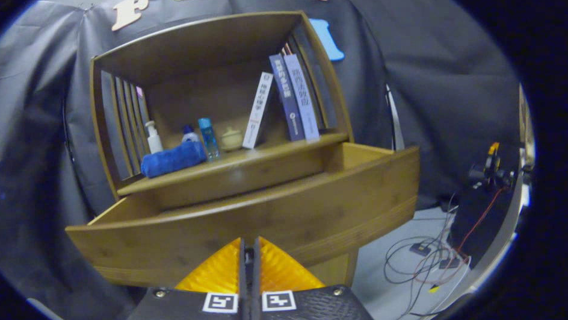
<question>Between the rolled blue towel seen at (x=172, y=160) and point (x=178, y=72), which is at greater depth?</question>
<answer>Point (x=178, y=72)</answer>
<question>How far away does point (x=195, y=125) sit from the point where this was shot? Report lengths in centimetres.</question>
<answer>63.1 cm</answer>
<question>So how far away from us is the cabinet seen at (x=222, y=120) in this picture? Report lengths in centimetres.</question>
<answer>65.7 cm</answer>
<question>Which of the two, point (x=262, y=147) or point (x=245, y=86), is further from the camera?</question>
<answer>Point (x=245, y=86)</answer>
